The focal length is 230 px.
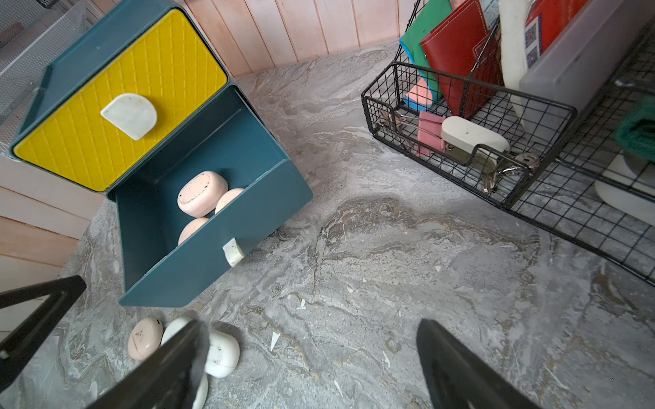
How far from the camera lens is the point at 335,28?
0.466m

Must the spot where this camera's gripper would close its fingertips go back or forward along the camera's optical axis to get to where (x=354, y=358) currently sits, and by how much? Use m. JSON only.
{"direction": "forward", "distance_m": 0.138}

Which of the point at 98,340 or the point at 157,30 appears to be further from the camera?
the point at 98,340

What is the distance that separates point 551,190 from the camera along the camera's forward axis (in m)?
0.230

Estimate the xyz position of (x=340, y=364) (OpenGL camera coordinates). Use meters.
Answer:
(0.027, -0.157, -0.236)

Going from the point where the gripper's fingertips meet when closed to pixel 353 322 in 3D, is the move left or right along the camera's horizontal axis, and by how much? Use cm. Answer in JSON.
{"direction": "right", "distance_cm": 4.2}

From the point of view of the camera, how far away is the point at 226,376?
27.3 cm

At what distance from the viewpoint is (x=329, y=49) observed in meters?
0.503

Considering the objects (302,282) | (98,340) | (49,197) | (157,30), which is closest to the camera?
(157,30)

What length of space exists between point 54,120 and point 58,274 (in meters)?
0.542

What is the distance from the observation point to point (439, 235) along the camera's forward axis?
0.253m

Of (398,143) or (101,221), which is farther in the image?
(101,221)

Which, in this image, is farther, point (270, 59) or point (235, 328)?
point (270, 59)

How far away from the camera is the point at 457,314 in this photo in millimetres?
218

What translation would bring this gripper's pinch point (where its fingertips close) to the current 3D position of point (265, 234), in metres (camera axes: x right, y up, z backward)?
(-0.051, 0.019, -0.142)

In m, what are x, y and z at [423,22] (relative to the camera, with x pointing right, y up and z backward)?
(0.126, 0.193, -0.264)

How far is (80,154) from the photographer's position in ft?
0.710

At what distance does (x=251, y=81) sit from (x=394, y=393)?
1.942ft

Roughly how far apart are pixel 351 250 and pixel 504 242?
155mm

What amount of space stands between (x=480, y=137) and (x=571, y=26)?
9.7 centimetres

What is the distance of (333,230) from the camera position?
0.303 metres

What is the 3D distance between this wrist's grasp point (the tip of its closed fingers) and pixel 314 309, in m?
0.187

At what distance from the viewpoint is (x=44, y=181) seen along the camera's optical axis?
507mm

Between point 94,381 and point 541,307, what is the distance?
1.883 feet

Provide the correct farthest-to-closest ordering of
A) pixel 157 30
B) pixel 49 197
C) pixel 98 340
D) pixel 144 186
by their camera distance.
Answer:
pixel 49 197 → pixel 98 340 → pixel 144 186 → pixel 157 30

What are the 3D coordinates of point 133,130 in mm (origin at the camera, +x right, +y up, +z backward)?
(-173, 64, -220)

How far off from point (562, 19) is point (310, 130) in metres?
0.305
